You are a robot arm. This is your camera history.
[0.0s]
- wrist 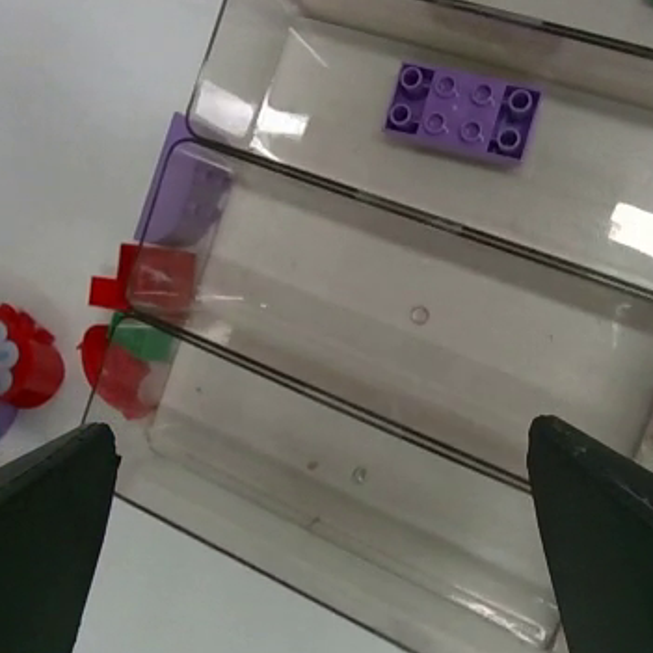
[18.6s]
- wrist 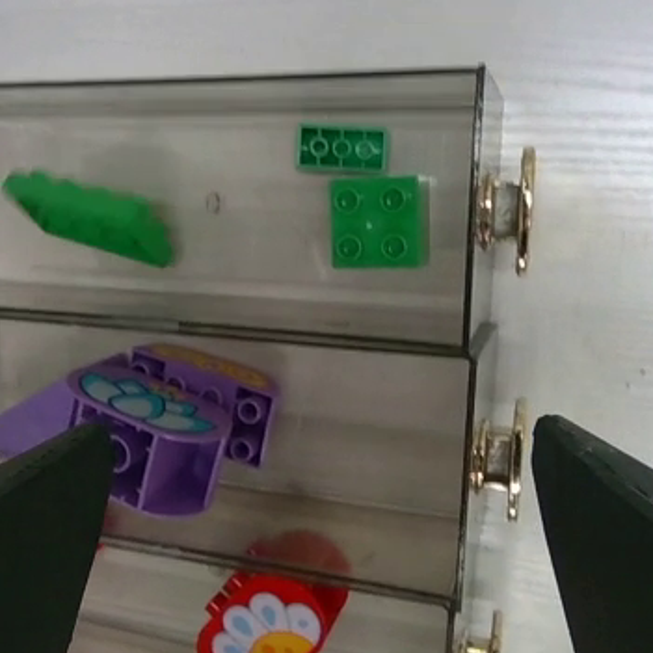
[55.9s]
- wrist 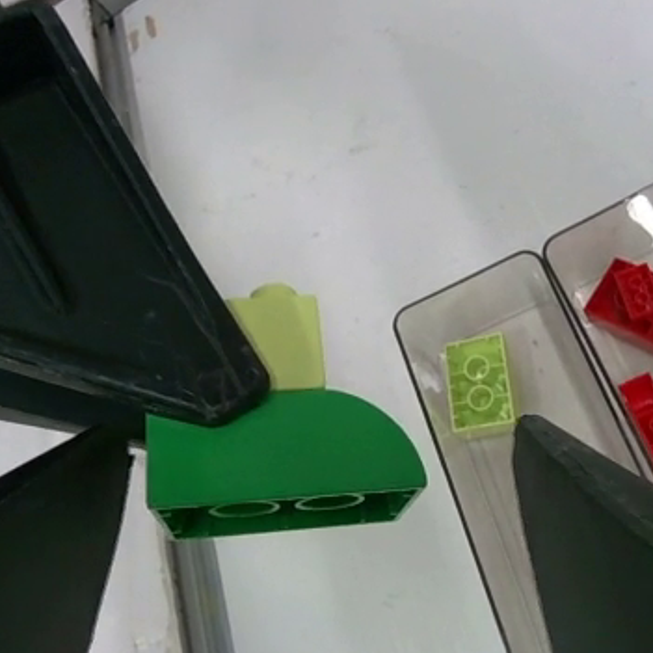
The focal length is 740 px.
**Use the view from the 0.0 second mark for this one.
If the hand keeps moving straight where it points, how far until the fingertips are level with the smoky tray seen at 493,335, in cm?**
approx. 13.4 centimeters

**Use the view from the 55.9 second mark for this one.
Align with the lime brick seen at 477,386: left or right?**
right

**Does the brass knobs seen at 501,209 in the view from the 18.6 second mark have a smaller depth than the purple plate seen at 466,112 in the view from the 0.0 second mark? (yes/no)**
yes

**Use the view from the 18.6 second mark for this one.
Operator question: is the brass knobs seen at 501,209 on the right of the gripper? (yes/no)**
yes

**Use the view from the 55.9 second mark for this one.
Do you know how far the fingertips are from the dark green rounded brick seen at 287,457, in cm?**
approx. 2.5 centimeters

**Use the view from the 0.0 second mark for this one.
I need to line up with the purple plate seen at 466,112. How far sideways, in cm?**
right 5.8 centimeters

